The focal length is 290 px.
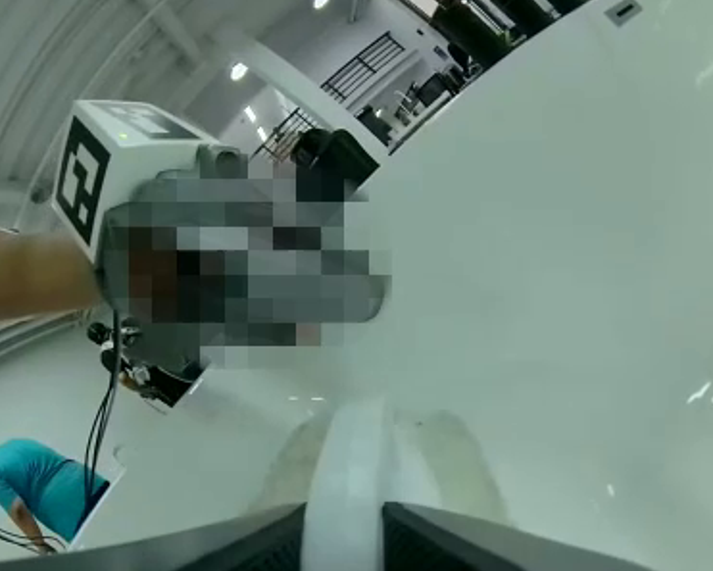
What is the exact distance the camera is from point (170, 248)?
12.5cm

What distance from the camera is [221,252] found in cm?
12.7

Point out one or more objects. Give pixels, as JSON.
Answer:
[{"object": "cloth", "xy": [354, 493]}]

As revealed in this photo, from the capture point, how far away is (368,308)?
13.9cm

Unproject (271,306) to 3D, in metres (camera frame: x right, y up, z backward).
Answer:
(-0.040, -0.009, -0.134)

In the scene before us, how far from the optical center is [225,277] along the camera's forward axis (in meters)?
0.13

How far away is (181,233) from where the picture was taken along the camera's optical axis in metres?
0.13

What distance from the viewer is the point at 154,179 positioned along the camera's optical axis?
143 mm

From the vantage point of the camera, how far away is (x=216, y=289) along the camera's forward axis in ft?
0.43

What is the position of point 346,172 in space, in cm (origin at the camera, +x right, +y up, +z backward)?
(-5.8, 69.1, -178.1)

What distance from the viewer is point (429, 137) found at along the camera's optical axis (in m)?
0.28
